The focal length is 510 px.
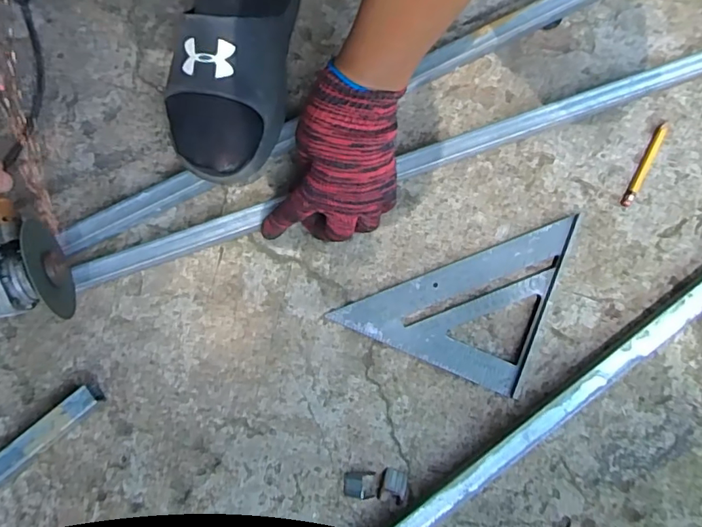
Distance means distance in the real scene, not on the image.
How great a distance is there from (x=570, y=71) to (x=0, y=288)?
1.795 feet

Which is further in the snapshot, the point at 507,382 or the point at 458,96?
the point at 458,96

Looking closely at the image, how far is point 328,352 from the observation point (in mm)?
461

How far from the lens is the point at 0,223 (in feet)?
1.288

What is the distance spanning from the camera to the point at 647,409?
444 millimetres

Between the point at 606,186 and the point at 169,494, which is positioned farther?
the point at 606,186

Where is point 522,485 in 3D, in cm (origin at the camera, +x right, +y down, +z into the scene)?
(14.7, 18.9, 43.4)

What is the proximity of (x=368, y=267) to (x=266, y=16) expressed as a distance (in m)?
0.246

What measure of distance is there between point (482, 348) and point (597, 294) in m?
0.118

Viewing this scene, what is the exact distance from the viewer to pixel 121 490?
43.8cm

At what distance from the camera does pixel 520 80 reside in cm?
50.8

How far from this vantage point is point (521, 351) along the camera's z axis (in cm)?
45.0

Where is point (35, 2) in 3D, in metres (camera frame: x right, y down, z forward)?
(-0.333, -0.276, 0.536)

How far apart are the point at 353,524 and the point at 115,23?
1.785ft

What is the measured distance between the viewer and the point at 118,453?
44.6 cm

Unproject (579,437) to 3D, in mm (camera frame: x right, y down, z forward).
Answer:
(199, 151, 440)

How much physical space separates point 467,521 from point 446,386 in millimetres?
111

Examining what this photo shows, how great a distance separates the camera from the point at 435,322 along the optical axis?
1.508 ft

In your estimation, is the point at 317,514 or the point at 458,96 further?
the point at 458,96

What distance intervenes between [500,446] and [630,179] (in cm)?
27.9

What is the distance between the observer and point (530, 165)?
49.1 cm
